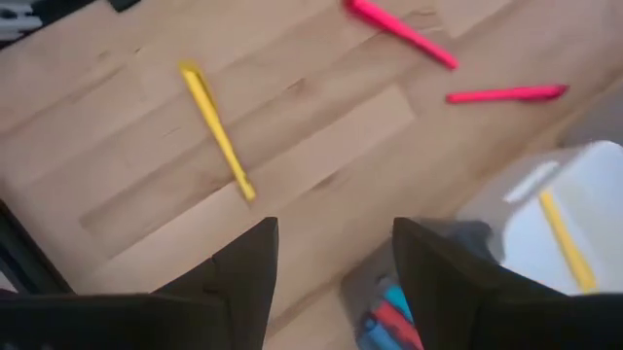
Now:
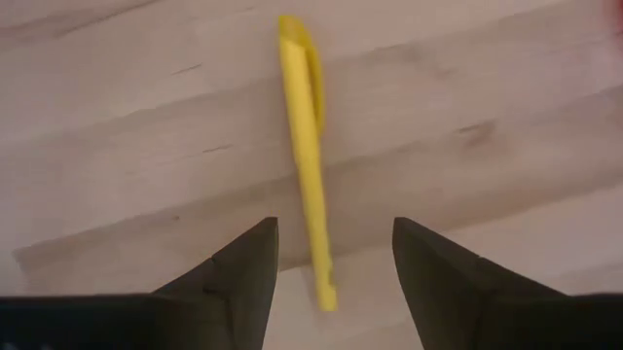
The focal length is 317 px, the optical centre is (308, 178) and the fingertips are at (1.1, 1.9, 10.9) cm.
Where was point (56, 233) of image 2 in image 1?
[99, 200]
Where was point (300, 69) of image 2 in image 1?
[196, 83]
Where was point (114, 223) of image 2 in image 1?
[128, 185]
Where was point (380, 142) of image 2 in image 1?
[249, 105]
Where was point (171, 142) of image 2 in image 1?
[143, 137]
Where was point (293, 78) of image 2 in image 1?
[193, 87]
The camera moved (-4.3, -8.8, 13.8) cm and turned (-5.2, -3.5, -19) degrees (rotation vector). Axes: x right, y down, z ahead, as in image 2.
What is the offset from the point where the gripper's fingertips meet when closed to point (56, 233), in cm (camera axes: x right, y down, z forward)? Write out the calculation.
Same point in image 1: (99, 200)
Lens distortion: small
With the camera's turn undone = (99, 200) rotated by (5.2, 3.5, 19) degrees = (133, 107)
Shift in y = 107 - 233 = -126 px
Pixels from centre = 107 - 178 = -71 px
Depth = (focal length * move down - pixels from centre * move ahead) / shift = (317 * (-8.8) - (-71) * 13.8) / (-126) = (-2789.6 - (-979.8)) / (-126) = -1809.8 / (-126) = 14.4 cm
Right of the camera ≈ -11.6 cm
Down from the camera ≈ 2.6 cm
From the fingertips = (right, down, depth) - fingertips = (-11.6, 2.6, 14.4) - (1.1, 1.9, 10.9) = (-12.7, 0.7, 3.5) cm
Between the fingers? no
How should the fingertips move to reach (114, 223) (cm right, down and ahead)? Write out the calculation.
Same point in image 1: (128, 185)
Lens distortion: small
With the camera's turn undone = (128, 185) rotated by (5.2, 3.5, 19) degrees = (163, 102)
Shift in y = 102 - 223 = -121 px
Pixels from centre = 102 - 178 = -76 px
Depth = (focal length * move down - pixels from centre * move ahead) / shift = (317 * (-8.8) - (-76) * 13.8) / (-121) = (-2789.6 - (-1048.8)) / (-121) = -1740.8 / (-121) = 14.4 cm
Right of the camera = (x - centre x) * depth / focal length = (114 - 308) * 14.4 / 317 = -8.8 cm
Down from the camera = (y - centre y) * depth / focal length = (223 - 178) * 14.4 / 317 = 2.0 cm
From the fingertips = (right, down, depth) - fingertips = (-8.8, 2.0, 14.4) - (1.1, 1.9, 10.9) = (-9.9, 0.1, 3.5) cm
Between the fingers? no
